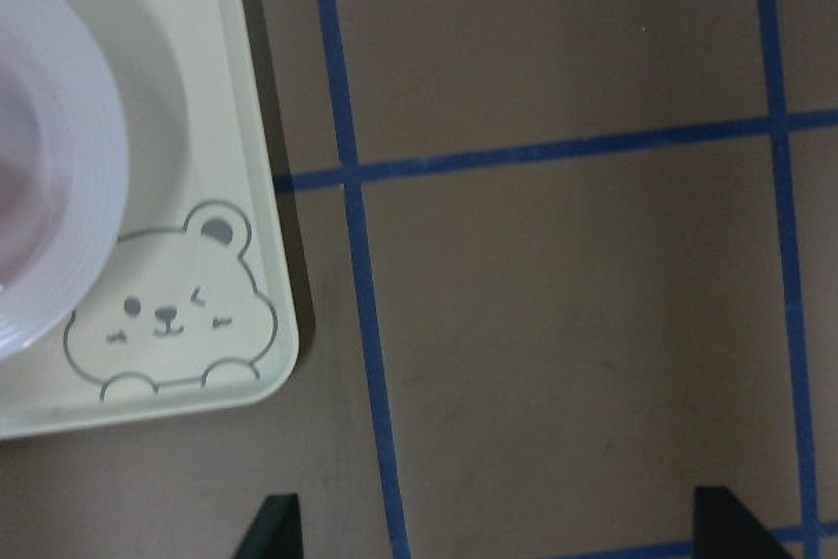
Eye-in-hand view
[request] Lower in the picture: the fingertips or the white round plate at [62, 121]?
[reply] the fingertips
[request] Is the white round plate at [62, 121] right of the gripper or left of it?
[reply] left
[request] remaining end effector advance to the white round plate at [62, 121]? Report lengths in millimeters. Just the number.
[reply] 193
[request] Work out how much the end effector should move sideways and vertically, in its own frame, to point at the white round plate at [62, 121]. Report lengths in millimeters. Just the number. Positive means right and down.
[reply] -215, -117
